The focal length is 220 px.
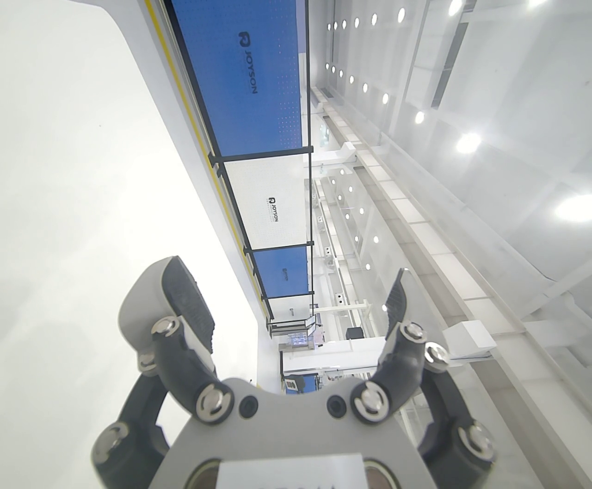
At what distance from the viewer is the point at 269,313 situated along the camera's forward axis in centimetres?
459.4

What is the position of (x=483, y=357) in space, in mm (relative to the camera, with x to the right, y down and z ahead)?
(2920, 1503, 3121)

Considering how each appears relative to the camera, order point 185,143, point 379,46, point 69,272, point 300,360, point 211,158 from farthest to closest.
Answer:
point 379,46, point 300,360, point 211,158, point 185,143, point 69,272

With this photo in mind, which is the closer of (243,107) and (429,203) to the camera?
(243,107)

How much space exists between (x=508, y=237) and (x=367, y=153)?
444.2 cm

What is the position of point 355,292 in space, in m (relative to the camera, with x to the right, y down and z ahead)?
(1.842, 0.987, 6.029)

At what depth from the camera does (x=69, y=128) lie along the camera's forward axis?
202 mm

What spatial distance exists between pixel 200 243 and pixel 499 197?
4.68 m

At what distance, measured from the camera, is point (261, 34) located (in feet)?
5.20

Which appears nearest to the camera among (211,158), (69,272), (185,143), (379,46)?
(69,272)

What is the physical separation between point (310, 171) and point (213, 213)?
118.3cm

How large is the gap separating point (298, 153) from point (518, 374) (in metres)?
4.00

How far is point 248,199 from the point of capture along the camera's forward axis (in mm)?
2555

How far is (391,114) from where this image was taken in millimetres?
5683

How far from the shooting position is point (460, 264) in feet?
12.53

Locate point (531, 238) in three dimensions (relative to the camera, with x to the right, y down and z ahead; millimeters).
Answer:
(3490, -290, 2936)

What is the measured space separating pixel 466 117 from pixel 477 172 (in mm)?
1033

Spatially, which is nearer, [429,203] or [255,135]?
[255,135]

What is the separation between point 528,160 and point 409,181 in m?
2.50

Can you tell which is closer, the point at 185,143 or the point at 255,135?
the point at 185,143

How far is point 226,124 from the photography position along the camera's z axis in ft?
6.67

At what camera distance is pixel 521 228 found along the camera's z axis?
3.06 m

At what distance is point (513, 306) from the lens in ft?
10.32
